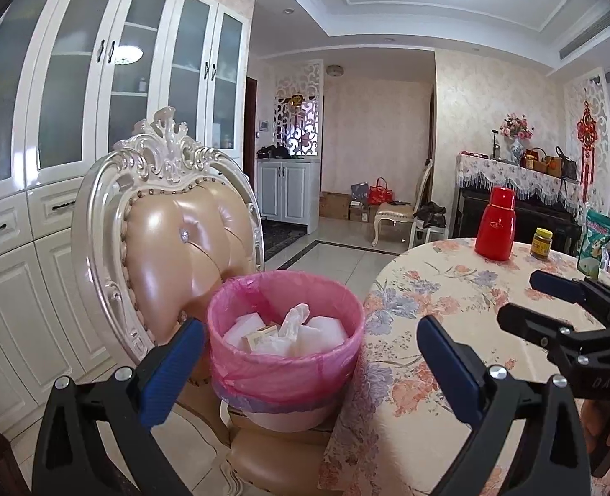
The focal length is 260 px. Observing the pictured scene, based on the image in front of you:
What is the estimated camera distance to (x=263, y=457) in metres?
0.39

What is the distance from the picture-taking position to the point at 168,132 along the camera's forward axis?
0.41 m

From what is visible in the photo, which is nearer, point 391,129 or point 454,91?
point 454,91

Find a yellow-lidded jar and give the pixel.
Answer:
(541, 242)

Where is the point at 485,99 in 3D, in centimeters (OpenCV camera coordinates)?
(199.8, -165.0, 198.1)

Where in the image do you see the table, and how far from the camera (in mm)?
[459,307], 438 mm

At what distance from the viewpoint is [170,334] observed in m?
0.33

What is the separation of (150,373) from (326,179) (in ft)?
14.82

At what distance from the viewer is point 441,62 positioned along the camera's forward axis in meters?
2.05

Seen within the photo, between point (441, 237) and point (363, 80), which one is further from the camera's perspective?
point (363, 80)

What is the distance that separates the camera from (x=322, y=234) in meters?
3.47

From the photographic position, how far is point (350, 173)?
4188 mm

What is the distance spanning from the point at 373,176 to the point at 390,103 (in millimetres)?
1275

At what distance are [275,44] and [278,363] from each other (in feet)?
11.51

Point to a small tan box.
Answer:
(262, 335)

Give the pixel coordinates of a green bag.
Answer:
[597, 240]

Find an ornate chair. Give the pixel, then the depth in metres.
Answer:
(174, 244), 0.357 metres

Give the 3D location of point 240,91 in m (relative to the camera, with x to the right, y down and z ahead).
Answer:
(-0.499, -1.188, 1.662)

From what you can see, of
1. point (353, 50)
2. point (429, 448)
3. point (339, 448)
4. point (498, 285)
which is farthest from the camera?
point (353, 50)

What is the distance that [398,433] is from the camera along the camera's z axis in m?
0.21

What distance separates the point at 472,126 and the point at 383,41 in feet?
4.61

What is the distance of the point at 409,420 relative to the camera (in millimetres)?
221

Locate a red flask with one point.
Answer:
(495, 229)
